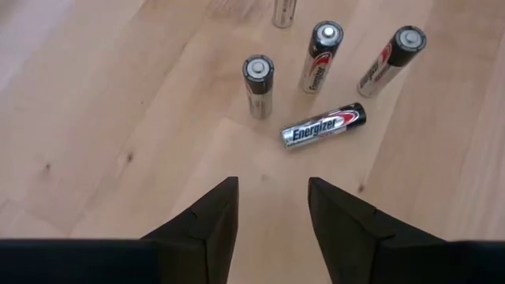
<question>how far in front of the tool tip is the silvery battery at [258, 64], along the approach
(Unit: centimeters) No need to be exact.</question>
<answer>~2 centimeters</answer>
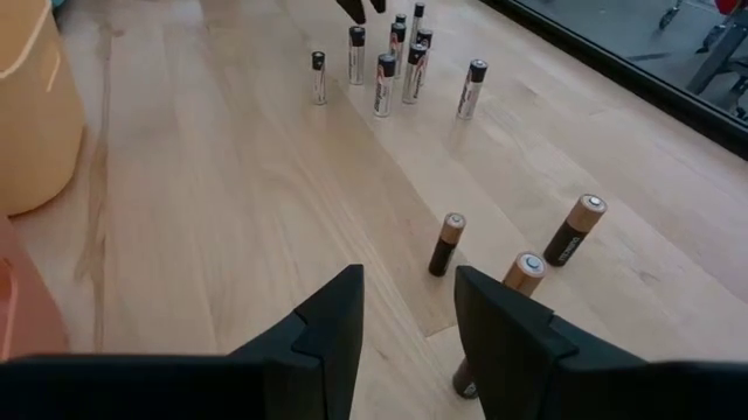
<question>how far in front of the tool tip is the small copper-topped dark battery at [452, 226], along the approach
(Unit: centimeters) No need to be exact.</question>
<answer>~7 centimeters</answer>
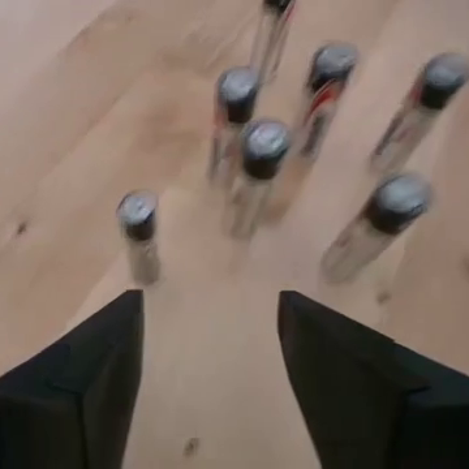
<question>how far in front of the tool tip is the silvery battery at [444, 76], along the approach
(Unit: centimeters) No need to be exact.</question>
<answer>~5 centimeters</answer>
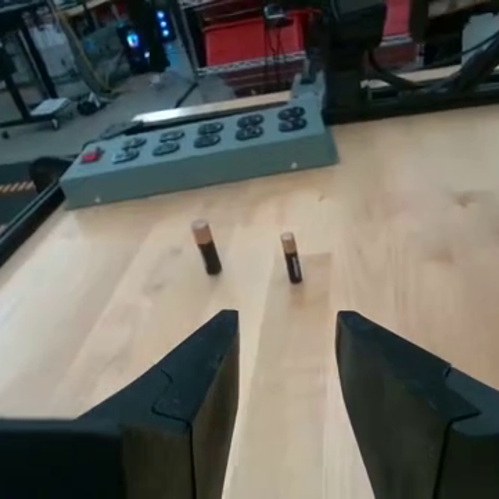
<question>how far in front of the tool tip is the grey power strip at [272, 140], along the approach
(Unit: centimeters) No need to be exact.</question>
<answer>~43 centimeters</answer>
